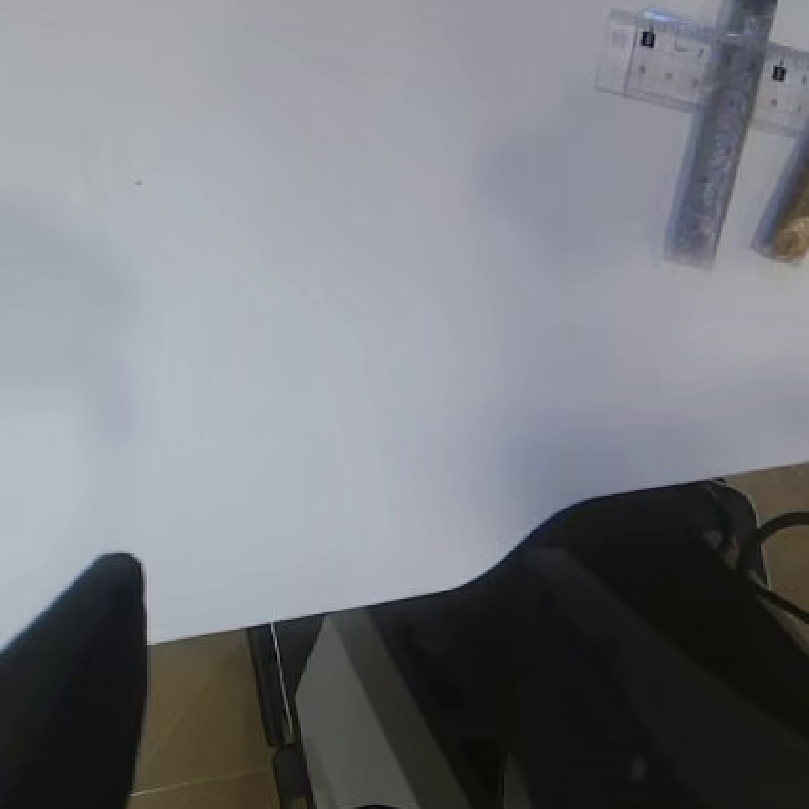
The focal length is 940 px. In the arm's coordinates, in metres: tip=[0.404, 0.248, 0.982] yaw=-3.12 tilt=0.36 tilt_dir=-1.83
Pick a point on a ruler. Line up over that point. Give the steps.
Ruler: pixel (769, 84)
Going straight down, the gripper lands at: (261, 443)
Offset right in the picture ≈ 0.182 m
Offset up in the picture ≈ 0.131 m
Picture right, in the arm's axes = (cos(yaw), sin(yaw)) = (cos(-3.12), sin(-3.12)) = (-1.000, -0.022)
Picture up, in the arm's axes = (-sin(yaw), cos(yaw)) = (0.022, -1.000)
Move = offset right × picture right + offset up × picture up = 0.182 × (-1.000, -0.022) + 0.131 × (0.022, -1.000) = (-0.179, -0.135) m
Target = tip + move = (0.404, 0.248) + (-0.179, -0.135) = (0.225, 0.113) m
Length of the move = √((-0.179)² + (-0.135)²) = 0.224 m
Lined up before the move (within 0.02 m)? 0.224 ≥ 0.02, so no
